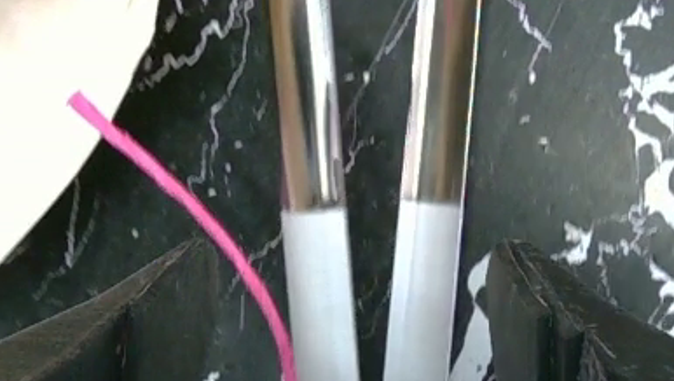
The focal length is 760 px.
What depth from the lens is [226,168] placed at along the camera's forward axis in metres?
0.234

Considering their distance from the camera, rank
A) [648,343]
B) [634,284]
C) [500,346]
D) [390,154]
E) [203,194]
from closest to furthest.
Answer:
[648,343] < [500,346] < [634,284] < [390,154] < [203,194]

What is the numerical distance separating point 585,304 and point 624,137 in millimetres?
103

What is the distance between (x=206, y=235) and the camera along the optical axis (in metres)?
0.235

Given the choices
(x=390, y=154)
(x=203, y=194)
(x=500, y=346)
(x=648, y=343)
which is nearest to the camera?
(x=648, y=343)

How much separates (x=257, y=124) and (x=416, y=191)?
5.7cm

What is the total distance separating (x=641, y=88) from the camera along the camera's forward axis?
0.632ft

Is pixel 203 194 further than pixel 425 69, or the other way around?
pixel 203 194

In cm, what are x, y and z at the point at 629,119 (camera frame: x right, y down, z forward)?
(7.7, -1.9, 19.3)

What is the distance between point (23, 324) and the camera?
256 millimetres

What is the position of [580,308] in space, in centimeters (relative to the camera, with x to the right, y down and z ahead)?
(3.4, 1.6, 10.3)

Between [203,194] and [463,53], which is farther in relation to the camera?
[203,194]

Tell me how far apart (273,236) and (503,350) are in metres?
0.109

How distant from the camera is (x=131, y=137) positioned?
0.247 m

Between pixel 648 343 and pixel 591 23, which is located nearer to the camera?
pixel 648 343

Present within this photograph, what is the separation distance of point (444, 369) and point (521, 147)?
0.207ft

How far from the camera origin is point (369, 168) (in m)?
0.218

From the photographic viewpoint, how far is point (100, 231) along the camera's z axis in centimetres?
24.8

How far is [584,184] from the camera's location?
0.644 ft

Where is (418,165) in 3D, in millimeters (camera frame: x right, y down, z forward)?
(23, -7, 206)

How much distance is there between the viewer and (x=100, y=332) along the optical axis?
0.315 feet

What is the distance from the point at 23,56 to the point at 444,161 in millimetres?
126

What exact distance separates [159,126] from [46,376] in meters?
0.168
